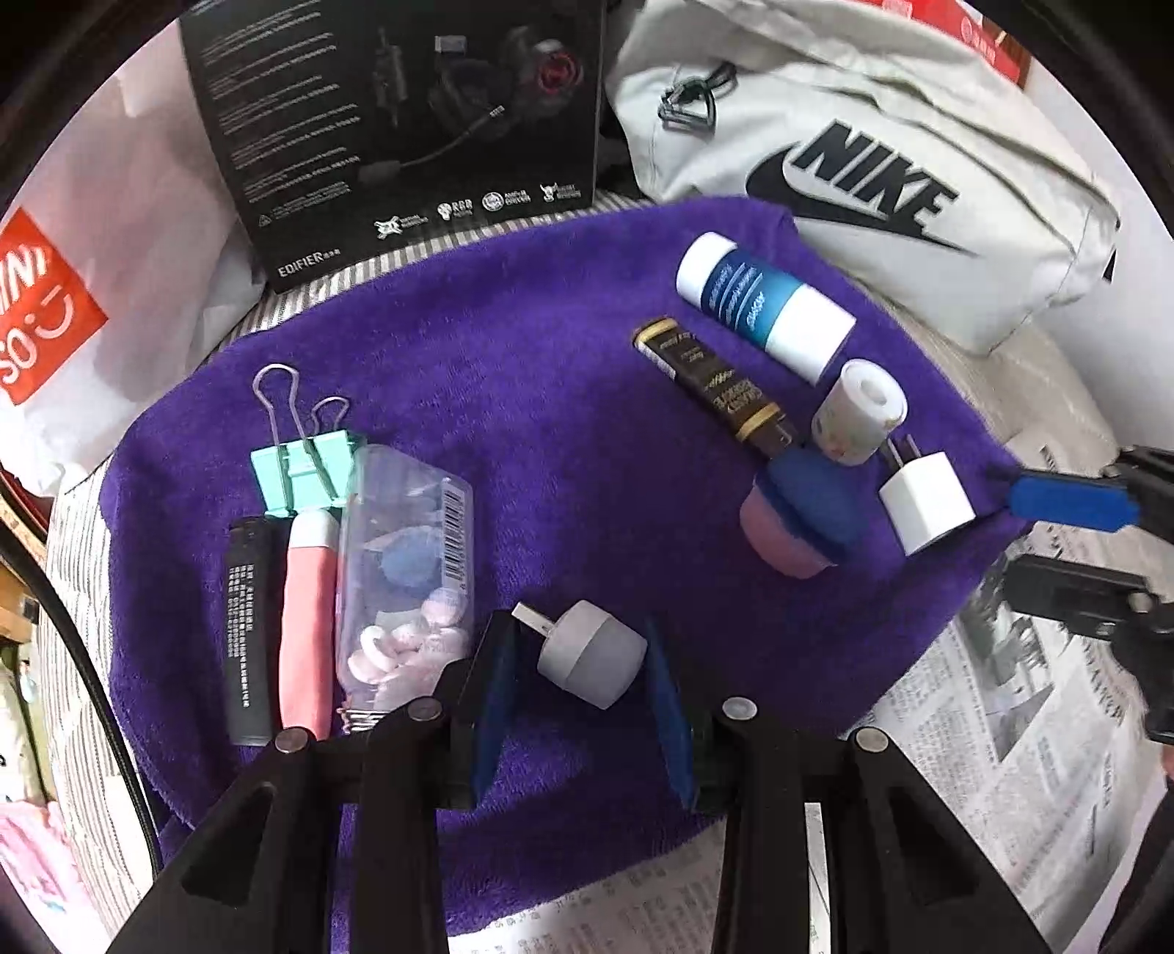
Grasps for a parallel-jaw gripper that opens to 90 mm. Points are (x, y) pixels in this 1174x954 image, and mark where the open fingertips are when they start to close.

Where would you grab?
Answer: [[683, 531], [869, 525]]

